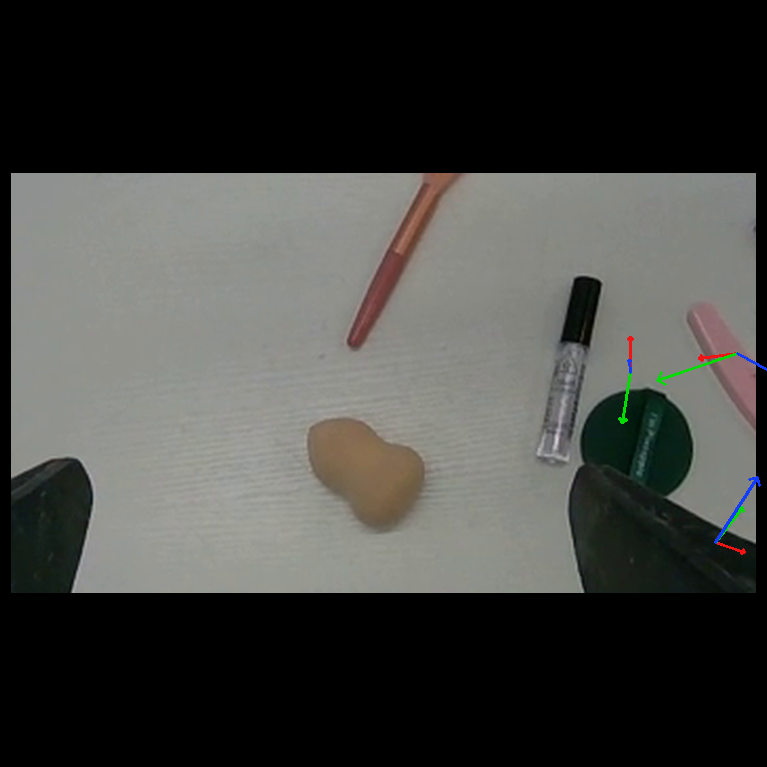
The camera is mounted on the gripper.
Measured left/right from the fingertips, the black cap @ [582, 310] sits 11 cm right.
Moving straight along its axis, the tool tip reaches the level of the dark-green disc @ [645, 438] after 14 cm.
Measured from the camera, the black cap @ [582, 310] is 38 cm away.
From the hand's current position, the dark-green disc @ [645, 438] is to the right.
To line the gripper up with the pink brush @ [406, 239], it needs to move 3 cm right.
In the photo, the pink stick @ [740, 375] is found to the right of the gripper.
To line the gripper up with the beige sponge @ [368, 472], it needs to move 1 cm right.
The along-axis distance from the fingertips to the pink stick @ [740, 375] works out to 16 cm.
